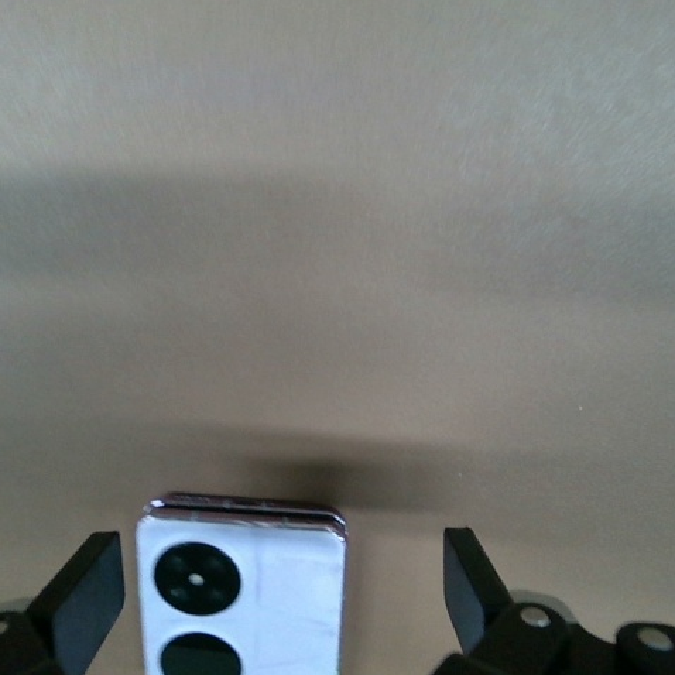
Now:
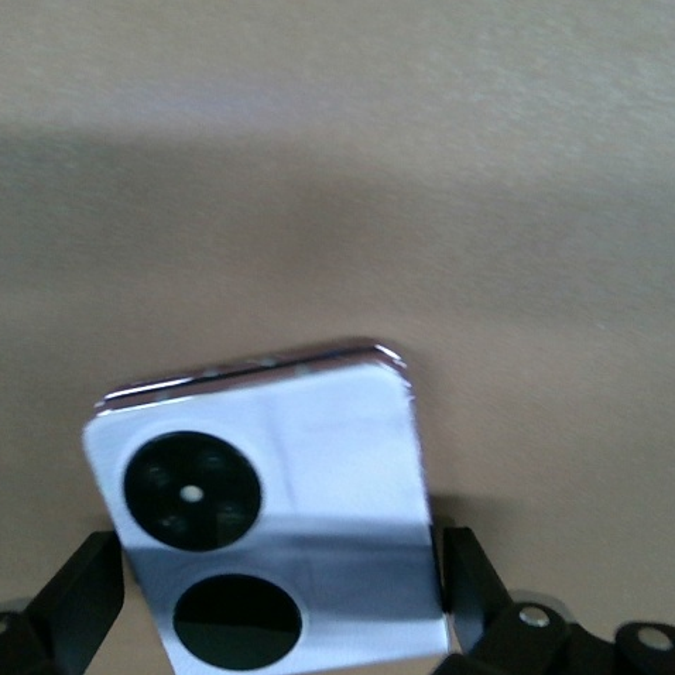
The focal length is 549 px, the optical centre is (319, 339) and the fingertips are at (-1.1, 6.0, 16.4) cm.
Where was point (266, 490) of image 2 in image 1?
[242, 588]
